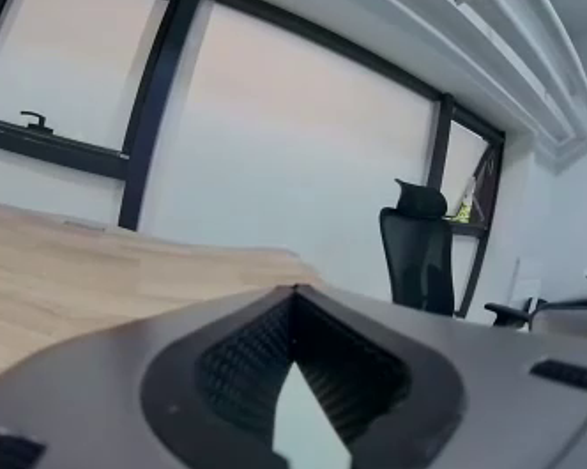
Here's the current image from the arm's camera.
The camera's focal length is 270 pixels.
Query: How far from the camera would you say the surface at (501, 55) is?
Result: 109.1 cm
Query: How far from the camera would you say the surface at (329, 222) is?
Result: 135.3 cm
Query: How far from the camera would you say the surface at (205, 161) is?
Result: 103.7 cm
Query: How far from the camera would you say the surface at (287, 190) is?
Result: 121.4 cm
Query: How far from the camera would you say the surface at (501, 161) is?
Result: 184.1 cm
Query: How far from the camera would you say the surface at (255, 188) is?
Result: 115.3 cm
